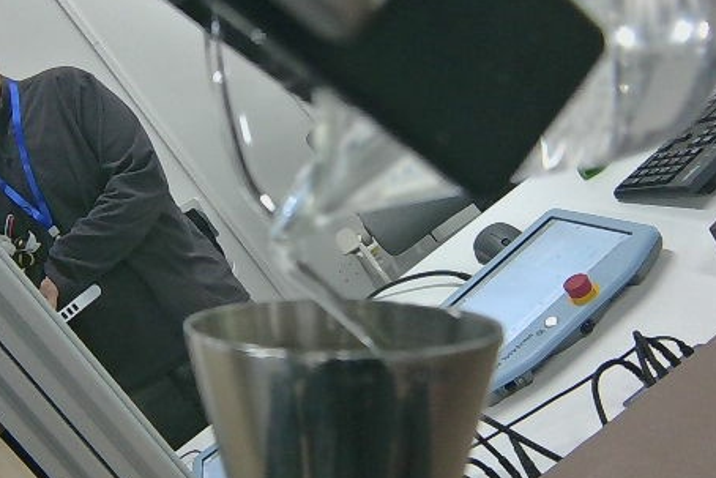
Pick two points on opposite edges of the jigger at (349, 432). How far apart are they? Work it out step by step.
True size ≈ 8.8 cm
Edge pixels: (215, 432), (472, 432)
Apparent size = 472 - 215 = 257 px
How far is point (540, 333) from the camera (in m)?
0.813
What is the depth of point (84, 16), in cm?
226.9
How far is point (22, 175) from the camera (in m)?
1.417
